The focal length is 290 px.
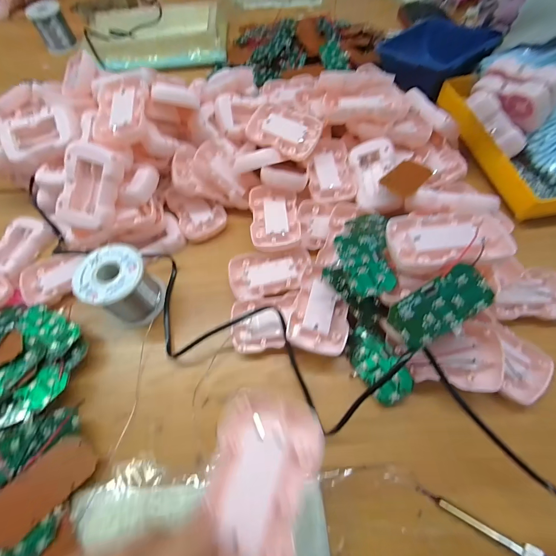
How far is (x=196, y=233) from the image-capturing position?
0.354 m

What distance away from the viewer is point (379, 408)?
263 millimetres

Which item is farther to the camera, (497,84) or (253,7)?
(253,7)

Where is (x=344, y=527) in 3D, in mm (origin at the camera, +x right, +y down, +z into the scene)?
(51, 192, 227)

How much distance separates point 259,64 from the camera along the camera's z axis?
1.703 ft

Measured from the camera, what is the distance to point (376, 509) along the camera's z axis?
23.3 cm

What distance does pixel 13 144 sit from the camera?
1.091 ft

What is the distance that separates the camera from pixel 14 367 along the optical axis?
26.5 cm

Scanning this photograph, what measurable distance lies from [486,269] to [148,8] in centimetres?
76.6

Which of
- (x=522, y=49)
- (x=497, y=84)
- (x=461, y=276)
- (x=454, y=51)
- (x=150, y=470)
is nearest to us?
(x=461, y=276)

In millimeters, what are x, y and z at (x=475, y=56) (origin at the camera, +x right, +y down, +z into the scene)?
(276, -308, 411)

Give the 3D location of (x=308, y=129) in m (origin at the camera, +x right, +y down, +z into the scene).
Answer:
(0.037, -0.178, 0.353)

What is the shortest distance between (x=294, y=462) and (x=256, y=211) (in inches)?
10.15

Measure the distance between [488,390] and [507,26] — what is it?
0.497 metres

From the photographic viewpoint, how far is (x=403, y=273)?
0.779ft

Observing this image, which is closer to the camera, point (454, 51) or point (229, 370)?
point (229, 370)

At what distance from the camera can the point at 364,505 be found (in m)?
0.234

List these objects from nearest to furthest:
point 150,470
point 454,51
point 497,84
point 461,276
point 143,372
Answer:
point 461,276
point 150,470
point 143,372
point 497,84
point 454,51

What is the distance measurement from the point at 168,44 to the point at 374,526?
739 mm

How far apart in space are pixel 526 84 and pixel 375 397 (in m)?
0.376

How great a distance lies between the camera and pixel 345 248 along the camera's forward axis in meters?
0.265

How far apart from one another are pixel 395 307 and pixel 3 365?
0.344 m

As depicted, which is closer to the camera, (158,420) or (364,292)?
(364,292)
